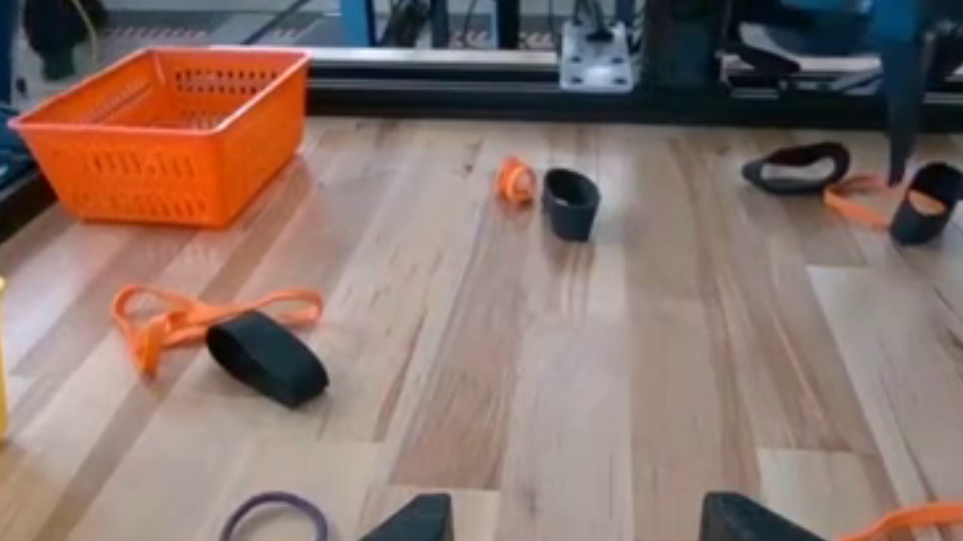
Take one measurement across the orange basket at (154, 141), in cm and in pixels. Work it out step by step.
Physical size ≈ 15.4 cm
Edge pixels: (25, 137), (302, 137)
Apparent size = 302 - 25 = 277 px
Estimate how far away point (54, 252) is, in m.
0.432
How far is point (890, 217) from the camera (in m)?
0.455
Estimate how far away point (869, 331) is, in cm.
36.8
